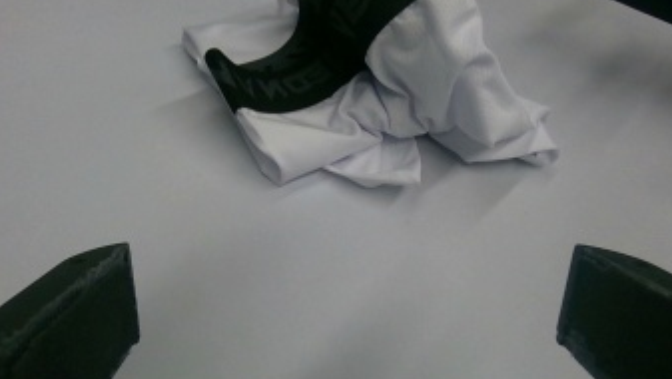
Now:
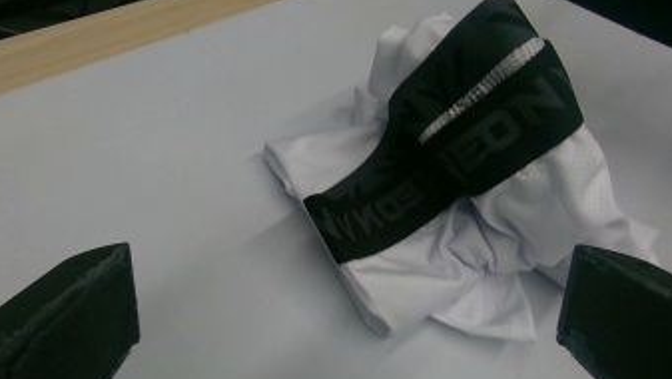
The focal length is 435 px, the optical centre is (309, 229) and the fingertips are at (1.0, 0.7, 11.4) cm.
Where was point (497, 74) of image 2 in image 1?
out of view
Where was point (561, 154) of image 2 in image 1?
out of view
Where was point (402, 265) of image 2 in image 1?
[301, 123]
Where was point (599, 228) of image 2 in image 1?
[468, 64]
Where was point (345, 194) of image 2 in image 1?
[255, 69]
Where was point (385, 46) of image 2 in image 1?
out of view
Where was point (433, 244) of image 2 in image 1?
[334, 110]
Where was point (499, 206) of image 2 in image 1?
[386, 60]
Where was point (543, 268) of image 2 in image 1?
[437, 135]
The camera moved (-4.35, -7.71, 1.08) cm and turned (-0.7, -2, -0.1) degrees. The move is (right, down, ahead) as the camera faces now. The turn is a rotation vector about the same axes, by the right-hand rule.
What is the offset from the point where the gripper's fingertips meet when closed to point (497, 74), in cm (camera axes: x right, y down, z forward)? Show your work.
Match in image 1: out of view, so can't triangulate
Depth ≈ 18.9 cm
Right of the camera = (x − centre x) × depth / focal length = (497 − 309) × 18.9 / 435 = 8.2 cm
Down from the camera = (y − centre y) × depth / focal length = (74 − 229) × 18.9 / 435 = -6.7 cm
Offset = (right, down, depth) − fingertips = (8.2, -6.7, 18.9) − (1.0, 0.7, 11.4) = (7.2, -7.4, 7.5) cm
Between the fingers? no
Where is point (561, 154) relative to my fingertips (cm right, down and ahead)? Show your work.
Match in image 1: out of view, so can't triangulate
Depth ≈ 18.2 cm
Right of the camera ≈ 10.7 cm
Down from the camera ≈ -3.2 cm
Offset = (right, down, depth) − fingertips = (10.7, -3.2, 18.2) − (1.0, 0.7, 11.4) = (9.7, -3.9, 6.8) cm
Between the fingers? no
